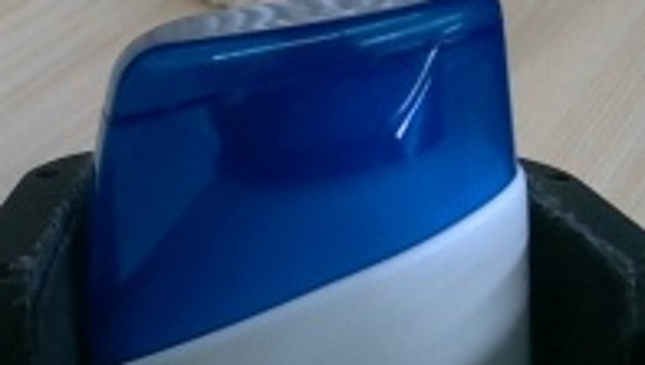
Measure the shampoo bottle seen at 307,307 to point 14,4, straight line. Answer in millimetres. A rough figure will do.
approx 180 mm
Estimate the distance between the camera and point 409,136. Answer in millimetres. A rough figure will do.
It's roughly 77 mm from the lens.
What's the depth of the shampoo bottle seen at 307,307 in this frame? Answer in millimetres. A rough figure will do.
The camera is 77 mm from the shampoo bottle seen at 307,307.
Is distance camera to point 278,291 smaller than 120 mm? (Y/N)
Y
